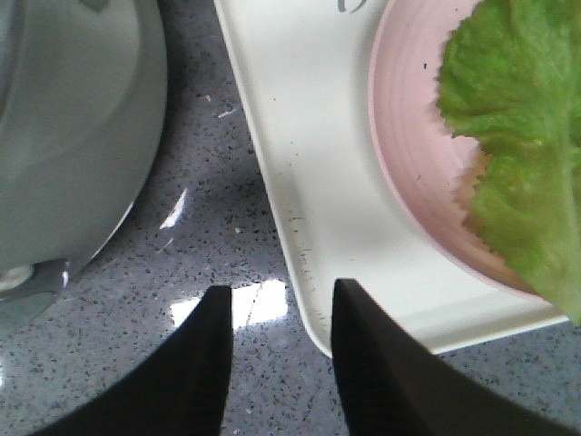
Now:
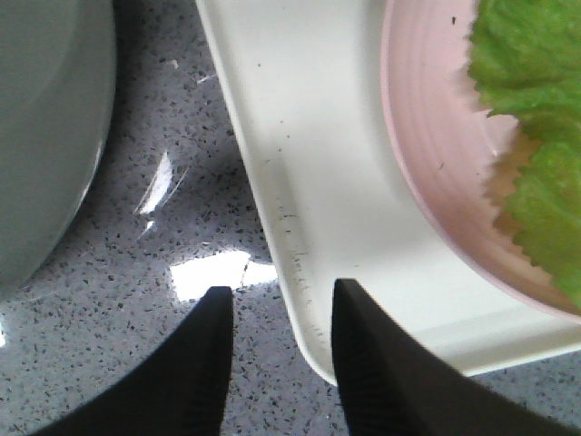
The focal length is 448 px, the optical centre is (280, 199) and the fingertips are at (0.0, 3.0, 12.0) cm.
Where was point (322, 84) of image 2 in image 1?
[324, 114]
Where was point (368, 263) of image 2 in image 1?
[362, 257]
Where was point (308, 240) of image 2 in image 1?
[312, 238]
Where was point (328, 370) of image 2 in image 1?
[329, 348]
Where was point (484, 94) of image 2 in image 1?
[448, 119]
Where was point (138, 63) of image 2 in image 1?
[179, 97]
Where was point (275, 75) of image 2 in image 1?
[287, 107]
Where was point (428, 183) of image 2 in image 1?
[409, 191]
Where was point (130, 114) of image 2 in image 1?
[171, 137]
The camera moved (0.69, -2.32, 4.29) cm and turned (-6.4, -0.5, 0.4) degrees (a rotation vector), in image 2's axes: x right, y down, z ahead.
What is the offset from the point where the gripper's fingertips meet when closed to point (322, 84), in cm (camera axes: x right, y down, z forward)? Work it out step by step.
In image 1: (324, 114)
Lens distortion: small
With the camera's turn undone = (324, 114) rotated by (6.4, 0.5, -0.4) degrees = (328, 60)
Disparity in y = 60 − 84 = -24 px
Pixels from centre = 60 − 199 = -139 px
Depth = (focal length × move down − pixels from centre × move ahead) / disparity = (448 × (-2.32) − (-139) × 4.29) / (-24) = (-1039.36 − (-596.31)) / (-24) = -443.05 / (-24) = 18.5 cm
Right of the camera = (x − centre x) × depth / focal length = (322 − 280) × 18.5 / 448 = 1.7 cm
Down from the camera = (y − centre y) × depth / focal length = (84 − 199) × 18.5 / 448 = -4.7 cm
Offset = (right, down, depth) − fingertips = (1.7, -4.7, 18.5) − (0.0, 3.0, 12.0) = (1.7, -7.7, 6.5) cm
Between the fingers? no
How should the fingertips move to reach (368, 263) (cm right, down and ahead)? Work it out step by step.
In image 1: (362, 257)
Lens distortion: small
With the camera's turn undone = (362, 257) rotated by (6.4, 0.5, -0.4) degrees = (366, 206)
Disparity in y = 206 − 263 = -57 px
Pixels from centre = 206 − 199 = 7 px
Depth = (focal length × move down − pixels from centre × move ahead) / disparity = (448 × (-2.32) − 7 × 4.29) / (-57) = (-1039.36 − 30.03) / (-57) = -1069.39 / (-57) = 18.8 cm
Right of the camera = (x − centre x) × depth / focal length = (368 − 280) × 18.8 / 448 = 3.7 cm
Down from the camera = (y − centre y) × depth / focal length = (263 − 199) × 18.8 / 448 = 2.7 cm
Offset = (right, down, depth) − fingertips = (3.7, 2.7, 18.8) − (0.0, 3.0, 12.0) = (3.7, -0.3, 6.8) cm
Between the fingers? no
